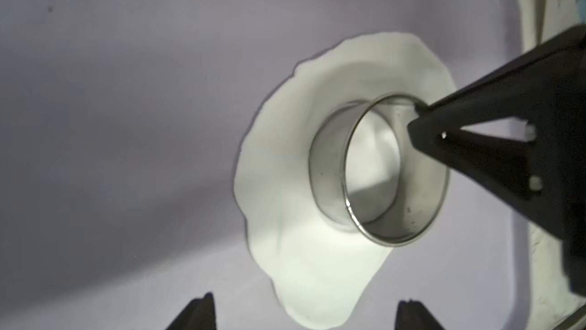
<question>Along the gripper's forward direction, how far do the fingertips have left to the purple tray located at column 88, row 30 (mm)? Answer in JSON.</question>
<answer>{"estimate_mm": 70}</answer>
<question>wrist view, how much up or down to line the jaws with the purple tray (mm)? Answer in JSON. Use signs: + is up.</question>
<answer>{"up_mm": 70}</answer>
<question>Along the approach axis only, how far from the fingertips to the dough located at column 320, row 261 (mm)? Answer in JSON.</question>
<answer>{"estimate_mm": 63}</answer>
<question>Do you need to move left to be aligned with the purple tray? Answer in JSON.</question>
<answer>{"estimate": true}</answer>
